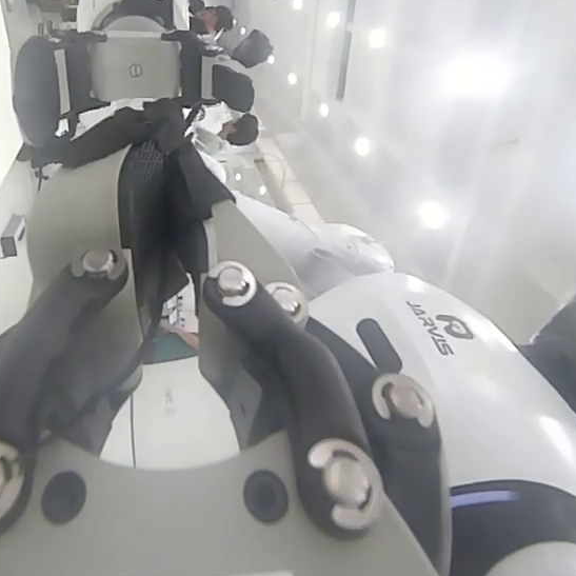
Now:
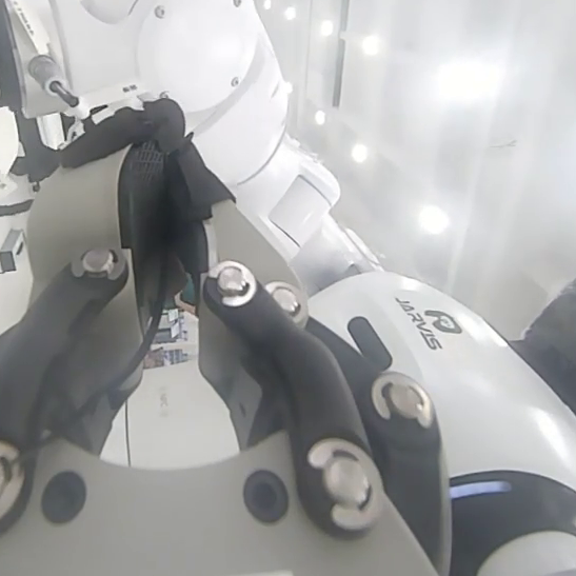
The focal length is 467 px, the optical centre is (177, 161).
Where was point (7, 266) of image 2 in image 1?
[9, 252]
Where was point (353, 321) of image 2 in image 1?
[361, 324]
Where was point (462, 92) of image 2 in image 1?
[468, 88]
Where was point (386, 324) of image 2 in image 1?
[396, 328]
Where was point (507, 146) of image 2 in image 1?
[510, 144]
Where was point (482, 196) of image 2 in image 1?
[484, 193]
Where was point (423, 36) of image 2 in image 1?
[431, 30]
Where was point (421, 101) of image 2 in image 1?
[426, 96]
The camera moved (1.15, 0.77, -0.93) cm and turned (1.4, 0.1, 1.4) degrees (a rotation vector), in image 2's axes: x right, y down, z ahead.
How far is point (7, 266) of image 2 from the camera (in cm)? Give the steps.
Match in image 1: (9, 252)
Lens distortion: small
Without the rotation = (9, 252) rotated by (-1.4, -0.1, -1.4) degrees = (10, 268)
Disparity in x = 10 − 7 = 3 px, too small to triangulate
Depth by eye ≈ 260.8 cm
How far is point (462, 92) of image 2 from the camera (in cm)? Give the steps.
Match in image 1: (468, 88)
Lens distortion: small
Without the rotation = (468, 88) rotated by (-1.4, -0.1, -1.4) degrees = (464, 93)
Disparity in x = 464 − 462 = 2 px, too small to triangulate
Depth by eye ≈ 467.3 cm
